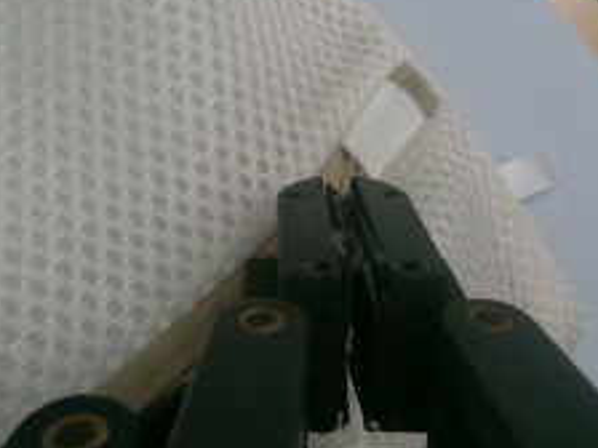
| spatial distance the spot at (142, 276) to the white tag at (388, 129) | 62 mm |
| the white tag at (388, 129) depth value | 121 mm |
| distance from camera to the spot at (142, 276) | 84 mm |
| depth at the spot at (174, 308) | 86 mm |
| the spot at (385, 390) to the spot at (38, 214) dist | 53 mm |
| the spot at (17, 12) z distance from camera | 104 mm |
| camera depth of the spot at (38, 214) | 79 mm |
